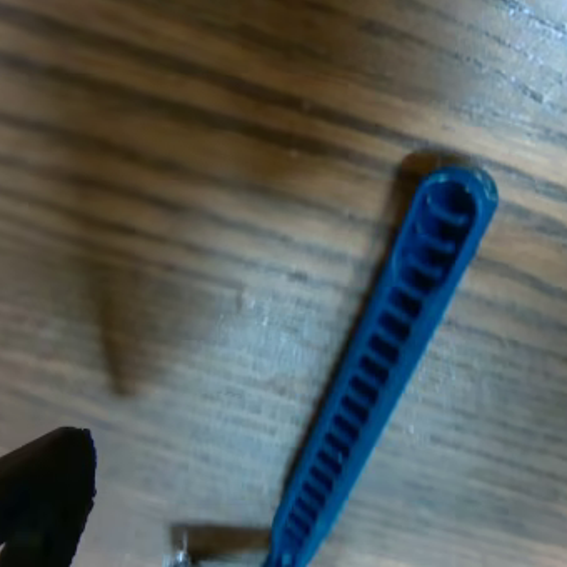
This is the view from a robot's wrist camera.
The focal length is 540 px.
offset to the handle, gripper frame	Right: 0.008 m, then up: 0.019 m, then forward: 0.006 m
